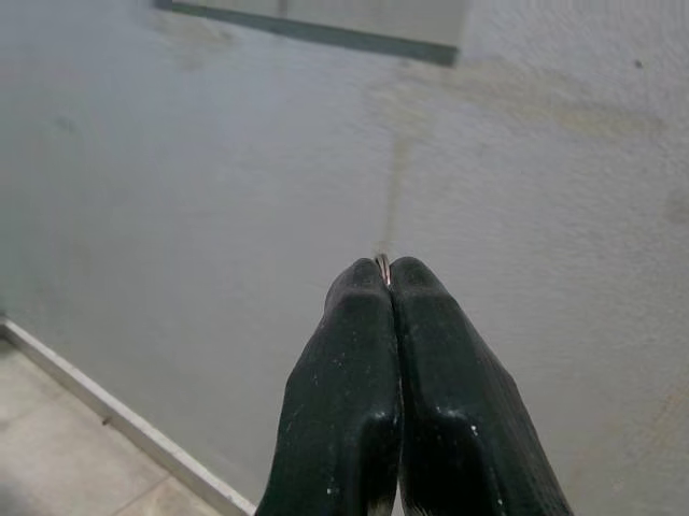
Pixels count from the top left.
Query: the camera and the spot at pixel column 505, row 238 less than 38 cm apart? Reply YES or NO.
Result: YES
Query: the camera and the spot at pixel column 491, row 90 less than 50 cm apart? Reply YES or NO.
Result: YES
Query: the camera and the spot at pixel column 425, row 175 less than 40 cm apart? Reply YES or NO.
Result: YES
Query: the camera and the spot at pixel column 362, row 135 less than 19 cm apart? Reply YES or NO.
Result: NO
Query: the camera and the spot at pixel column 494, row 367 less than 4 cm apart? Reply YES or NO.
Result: NO
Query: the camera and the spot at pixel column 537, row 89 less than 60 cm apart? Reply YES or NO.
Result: YES
